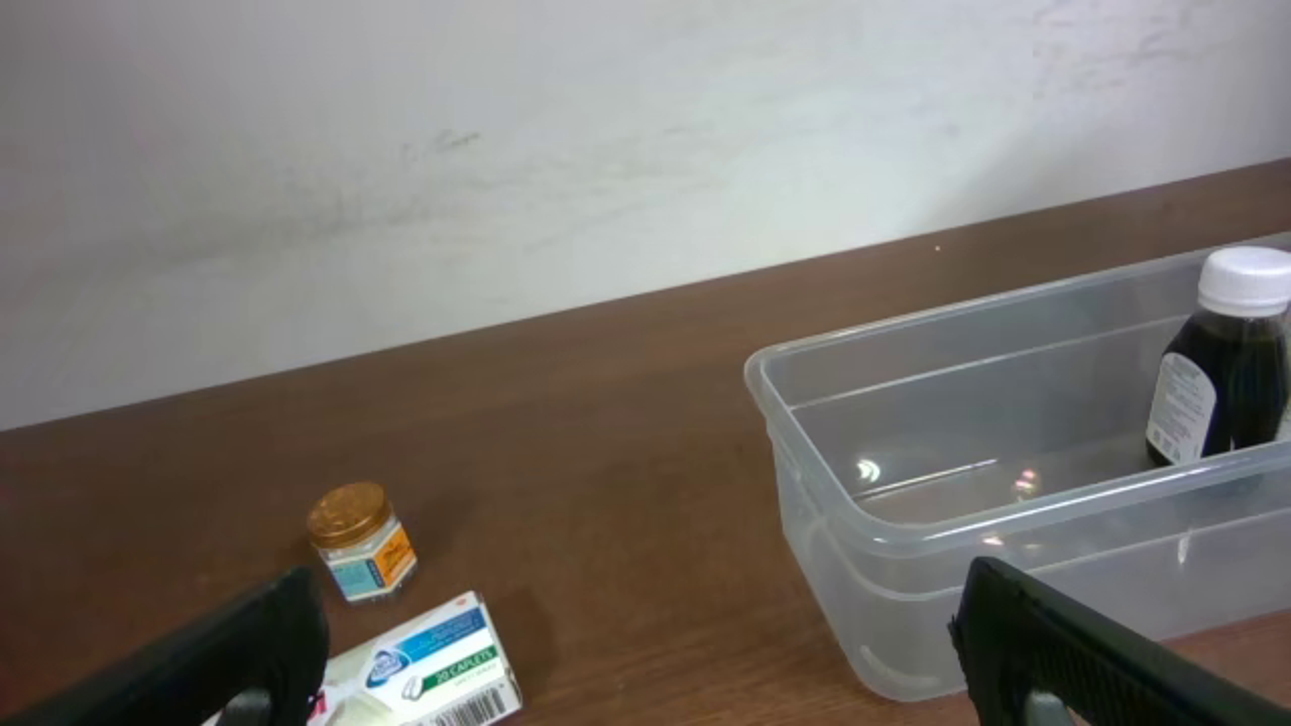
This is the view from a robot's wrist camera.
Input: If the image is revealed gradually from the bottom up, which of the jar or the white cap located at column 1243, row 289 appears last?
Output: The white cap.
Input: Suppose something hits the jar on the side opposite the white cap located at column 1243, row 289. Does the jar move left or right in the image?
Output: Right.
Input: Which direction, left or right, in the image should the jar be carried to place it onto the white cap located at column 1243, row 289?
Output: Right.
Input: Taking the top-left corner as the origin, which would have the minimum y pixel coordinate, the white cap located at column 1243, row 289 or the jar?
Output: The white cap.
